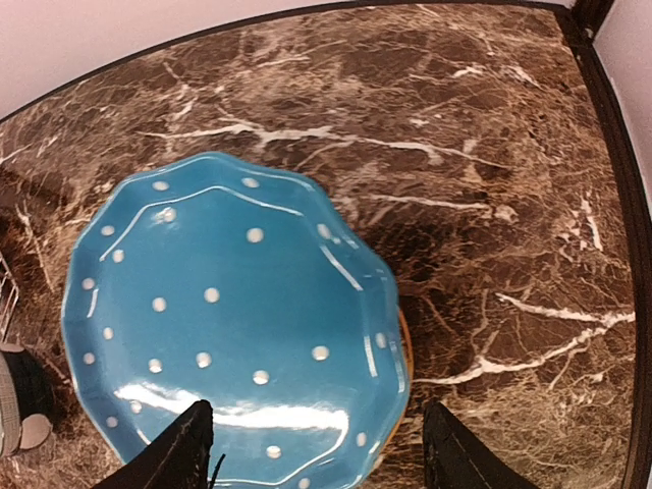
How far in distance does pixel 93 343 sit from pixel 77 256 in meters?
0.055

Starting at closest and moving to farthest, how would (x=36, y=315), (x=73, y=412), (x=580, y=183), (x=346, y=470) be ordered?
(x=346, y=470)
(x=580, y=183)
(x=73, y=412)
(x=36, y=315)

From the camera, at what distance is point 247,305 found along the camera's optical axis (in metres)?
0.165

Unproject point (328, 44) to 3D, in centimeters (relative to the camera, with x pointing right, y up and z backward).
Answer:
(1.1, 18.0, -27.8)

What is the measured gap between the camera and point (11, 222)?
1.098 ft

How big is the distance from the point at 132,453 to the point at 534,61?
421 mm

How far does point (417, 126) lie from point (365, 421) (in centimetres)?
20.2

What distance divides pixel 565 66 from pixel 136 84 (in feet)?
1.421

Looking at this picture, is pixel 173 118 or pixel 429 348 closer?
pixel 429 348

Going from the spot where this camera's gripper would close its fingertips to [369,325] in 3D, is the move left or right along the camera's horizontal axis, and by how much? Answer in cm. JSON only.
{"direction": "right", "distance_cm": 2.3}

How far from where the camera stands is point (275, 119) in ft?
0.886

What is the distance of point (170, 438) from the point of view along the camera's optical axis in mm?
69

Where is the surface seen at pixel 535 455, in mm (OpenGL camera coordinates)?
(147, -142, -173)

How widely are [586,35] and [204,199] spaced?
0.394 metres

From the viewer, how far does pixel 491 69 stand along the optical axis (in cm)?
24.0

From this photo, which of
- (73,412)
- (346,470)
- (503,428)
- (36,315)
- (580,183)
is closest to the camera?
(346,470)

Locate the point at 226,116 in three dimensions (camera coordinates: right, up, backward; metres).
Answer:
(-0.078, 0.111, -0.282)

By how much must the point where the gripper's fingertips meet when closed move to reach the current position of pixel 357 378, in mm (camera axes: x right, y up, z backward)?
(18, -9, -58)

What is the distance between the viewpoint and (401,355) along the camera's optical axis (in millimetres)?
138

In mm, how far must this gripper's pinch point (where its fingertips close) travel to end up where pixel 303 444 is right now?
82

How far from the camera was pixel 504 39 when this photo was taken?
0.800ft

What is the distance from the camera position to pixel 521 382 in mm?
189

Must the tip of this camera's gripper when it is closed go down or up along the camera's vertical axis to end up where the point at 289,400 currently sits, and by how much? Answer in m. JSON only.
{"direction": "down", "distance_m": 0.025}

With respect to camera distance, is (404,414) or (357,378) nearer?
(357,378)

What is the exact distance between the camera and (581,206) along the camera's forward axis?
20.3 cm

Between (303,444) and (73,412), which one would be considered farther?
(73,412)

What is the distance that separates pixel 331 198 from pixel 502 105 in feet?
0.510
